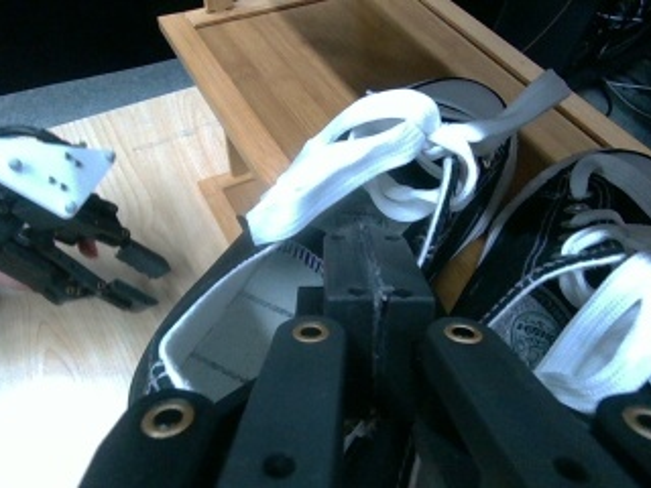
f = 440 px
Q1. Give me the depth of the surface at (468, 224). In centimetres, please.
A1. 20.1 cm

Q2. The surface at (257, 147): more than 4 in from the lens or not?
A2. yep

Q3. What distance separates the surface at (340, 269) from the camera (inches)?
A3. 3.7 in

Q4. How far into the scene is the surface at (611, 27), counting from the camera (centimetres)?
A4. 150.7 cm

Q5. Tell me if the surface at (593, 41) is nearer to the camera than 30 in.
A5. nope

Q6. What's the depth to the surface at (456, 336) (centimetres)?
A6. 7.5 cm

